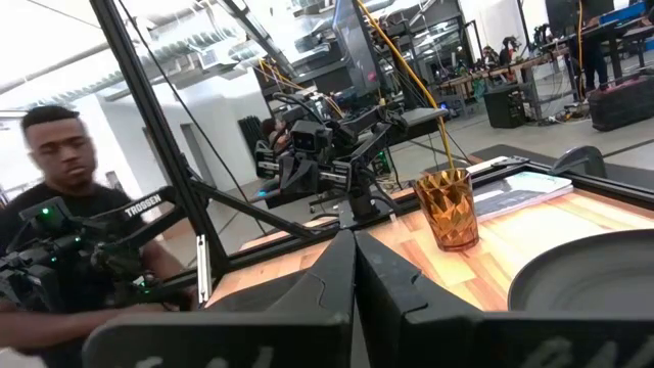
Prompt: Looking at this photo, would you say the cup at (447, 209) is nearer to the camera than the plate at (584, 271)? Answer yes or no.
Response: No.

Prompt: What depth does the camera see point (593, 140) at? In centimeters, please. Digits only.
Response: 298.0

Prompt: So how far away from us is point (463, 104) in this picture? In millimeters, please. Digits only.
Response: 5144

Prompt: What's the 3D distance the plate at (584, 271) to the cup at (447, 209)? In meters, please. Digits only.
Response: 0.183

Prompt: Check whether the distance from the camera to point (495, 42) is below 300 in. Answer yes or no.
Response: Yes.

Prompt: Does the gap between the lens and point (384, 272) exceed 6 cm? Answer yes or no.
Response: Yes.

